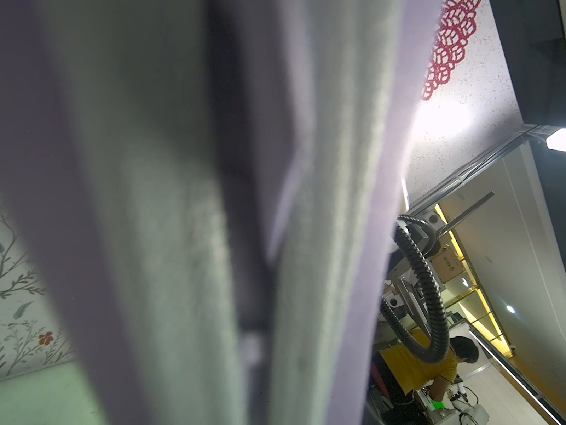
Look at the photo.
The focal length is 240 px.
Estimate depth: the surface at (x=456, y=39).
62.7 cm.
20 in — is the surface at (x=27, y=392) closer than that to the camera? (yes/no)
Yes.
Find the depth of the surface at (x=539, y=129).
70.8 cm.
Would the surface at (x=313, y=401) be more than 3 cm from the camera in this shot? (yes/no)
Yes.
